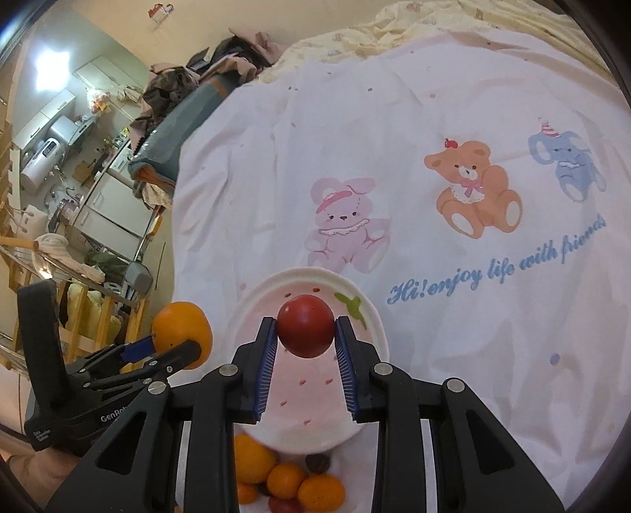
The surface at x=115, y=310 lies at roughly 159.8 centimetres from the camera.
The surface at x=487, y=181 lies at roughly 20.2 centimetres from the camera.
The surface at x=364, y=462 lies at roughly 16.0 centimetres from the camera.
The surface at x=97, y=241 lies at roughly 165.2 centimetres from the camera.
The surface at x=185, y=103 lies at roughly 51.4 centimetres from the camera.
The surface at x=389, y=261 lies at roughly 23.7 centimetres from the camera.
